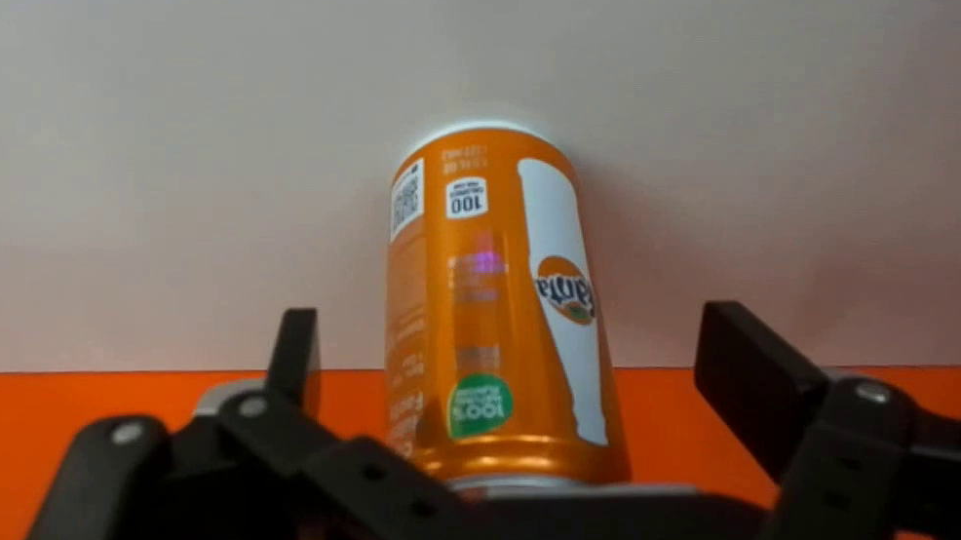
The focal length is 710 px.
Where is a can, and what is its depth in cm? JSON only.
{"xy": [500, 384], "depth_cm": 15.0}
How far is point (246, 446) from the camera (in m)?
0.104
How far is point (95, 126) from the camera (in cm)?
20.5
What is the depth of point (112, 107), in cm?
20.0
